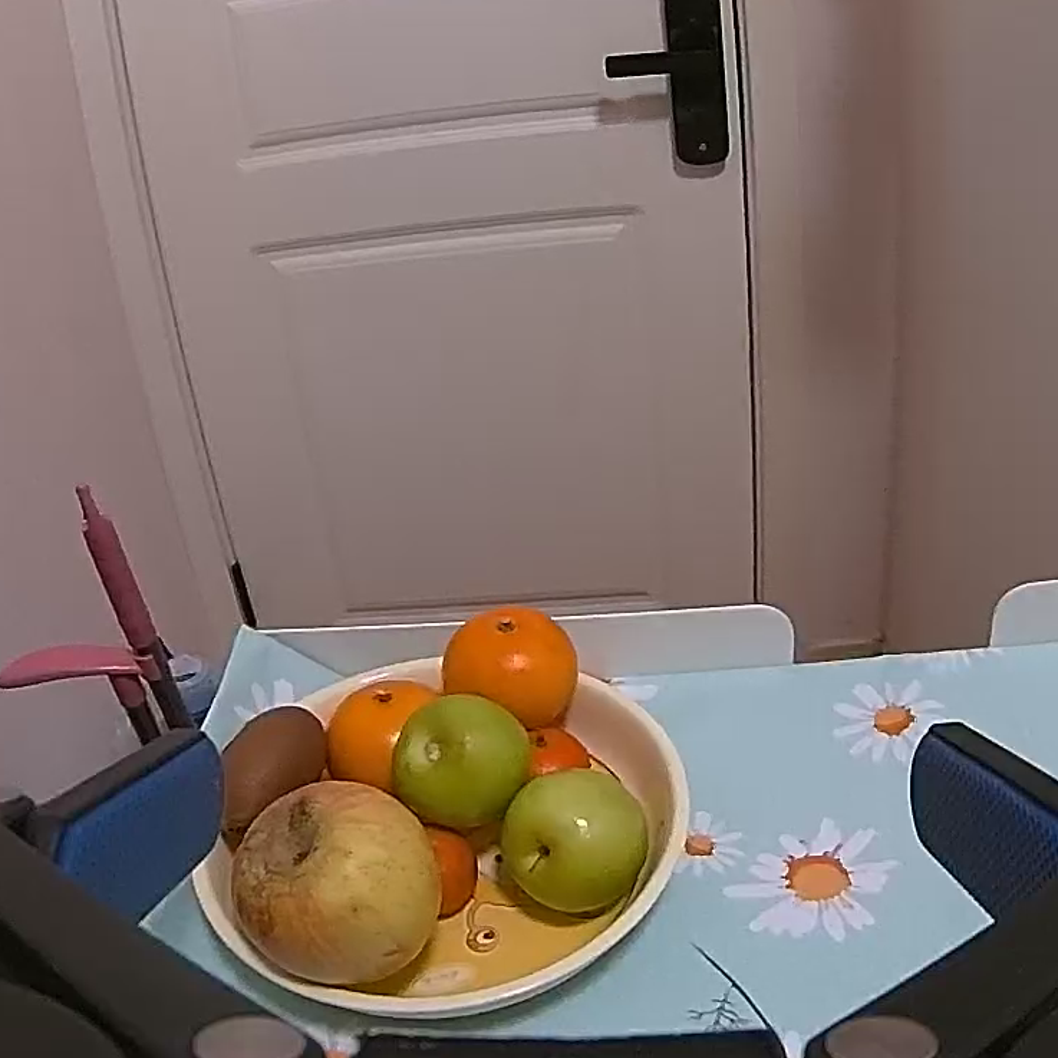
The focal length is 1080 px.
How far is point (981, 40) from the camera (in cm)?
87.8
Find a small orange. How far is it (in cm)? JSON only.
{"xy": [359, 741], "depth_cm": 43.1}
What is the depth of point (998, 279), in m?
0.94
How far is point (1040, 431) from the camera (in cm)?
87.7
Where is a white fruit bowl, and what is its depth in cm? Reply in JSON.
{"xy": [510, 935], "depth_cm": 38.6}
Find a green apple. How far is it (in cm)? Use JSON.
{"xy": [574, 839], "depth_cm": 37.2}
